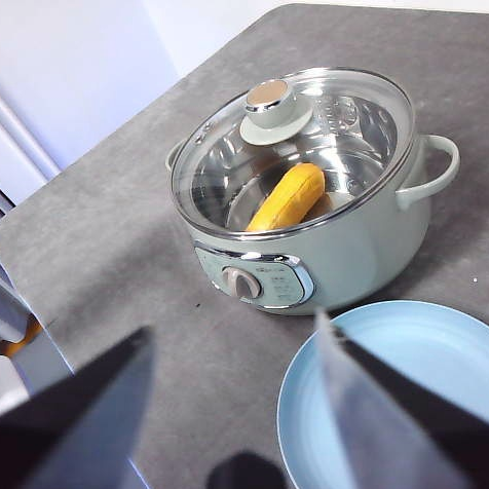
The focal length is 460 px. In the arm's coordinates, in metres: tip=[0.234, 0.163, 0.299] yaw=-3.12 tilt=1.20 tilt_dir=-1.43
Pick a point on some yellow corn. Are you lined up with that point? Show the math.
Yellow corn: at (285, 197)
Where the gripper would land if it went straight down: below the image
Error right in the image ~ -0.007 m
Error up in the image ~ 0.299 m
Image right, in the arm's axes = (cos(yaw), sin(yaw)) = (cos(-3.12), sin(-3.12)) = (-1.000, -0.022)
Image up, in the arm's axes = (-sin(yaw), cos(yaw)) = (0.022, -1.000)
Move = error right * image right + error up * image up = -0.007 * (-1.000, -0.022) + 0.299 * (0.022, -1.000) = (0.014, -0.299) m
Target = tip + move = (0.234, 0.163) + (0.014, -0.299) = (0.248, -0.136) m
Length of the move = sqrt(0.014**2 + (-0.299)**2) = 0.299 m
Lined up (within 0.02 m)? 0.299 >= 0.02, so no
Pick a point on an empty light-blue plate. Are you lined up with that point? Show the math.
Empty light-blue plate: at (447, 360)
Where the gripper would land if it went straight down: below the image
Error right in the image ~ 0.102 m
Error up in the image ~ 0.137 m
Image right, in the arm's axes = (cos(yaw), sin(yaw)) = (cos(-3.12), sin(-3.12)) = (-1.000, -0.022)
Image up, in the arm's axes = (-sin(yaw), cos(yaw)) = (0.022, -1.000)
Move = error right * image right + error up * image up = 0.102 * (-1.000, -0.022) + 0.137 * (0.022, -1.000) = (-0.099, -0.139) m
Target = tip + move = (0.234, 0.163) + (-0.099, -0.139) = (0.135, 0.024) m
Length of the move = sqrt((-0.099)**2 + (-0.139)**2) = 0.171 m
Lined up (within 0.02 m)? 0.171 >= 0.02, so no
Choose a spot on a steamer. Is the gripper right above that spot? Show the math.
Steamer: at (353, 248)
Where the gripper would land if it went straight down: below the image
Error right in the image ~ 0.047 m
Error up in the image ~ 0.200 m
Image right, in the arm's axes = (cos(yaw), sin(yaw)) = (cos(-3.12), sin(-3.12)) = (-1.000, -0.022)
Image up, in the arm's axes = (-sin(yaw), cos(yaw)) = (0.022, -1.000)
Move = error right * image right + error up * image up = 0.047 * (-1.000, -0.022) + 0.200 * (0.022, -1.000) = (-0.043, -0.201) m
Target = tip + move = (0.234, 0.163) + (-0.043, -0.201) = (0.191, -0.038) m
Length of the move = sqrt((-0.043)**2 + (-0.201)**2) = 0.206 m
Lined up (within 0.02 m)? 0.206 >= 0.02, so no
